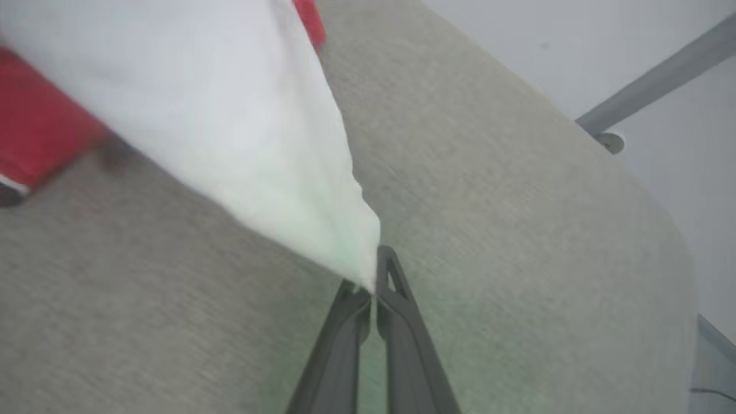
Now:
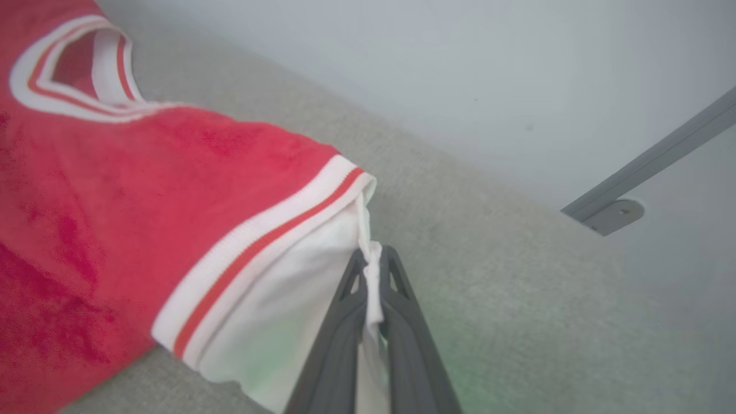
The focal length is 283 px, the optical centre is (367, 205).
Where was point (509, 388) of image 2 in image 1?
[493, 191]
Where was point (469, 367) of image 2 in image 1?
[466, 172]
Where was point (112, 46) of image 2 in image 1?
out of view
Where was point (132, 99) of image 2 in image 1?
out of view
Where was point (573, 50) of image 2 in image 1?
out of view
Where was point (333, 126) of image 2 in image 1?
out of view
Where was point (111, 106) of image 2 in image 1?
out of view
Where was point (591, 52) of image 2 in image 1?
out of view
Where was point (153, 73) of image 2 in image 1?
out of view
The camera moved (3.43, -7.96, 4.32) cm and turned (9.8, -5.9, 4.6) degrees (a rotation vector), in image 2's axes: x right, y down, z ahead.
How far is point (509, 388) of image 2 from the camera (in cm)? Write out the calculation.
In image 1: (493, 191)
Lens distortion: small
Without the rotation = (493, 191) rotated by (-9.8, 5.9, -4.6) degrees = (531, 228)
Parallax in y = 228 - 388 = -160 px
Pixels from centre = 228 - 205 = 23 px
Depth = (focal length × move down - pixels from centre × move ahead) / parallax = (283 × (-7.96) - 23 × 4.32) / (-160) = (-2252.68 - 99.36) / (-160) = -2352.04 / (-160) = 14.7 cm
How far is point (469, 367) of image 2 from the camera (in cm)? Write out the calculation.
In image 1: (466, 172)
Lens distortion: small
Without the rotation = (466, 172) rotated by (-9.8, 5.9, -4.6) degrees = (498, 211)
Parallax in y = 211 - 367 = -156 px
Pixels from centre = 211 - 205 = 6 px
Depth = (focal length × move down - pixels from centre × move ahead) / parallax = (283 × (-7.96) - 6 × 4.32) / (-156) = (-2252.68 - 25.92) / (-156) = -2278.6 / (-156) = 14.6 cm
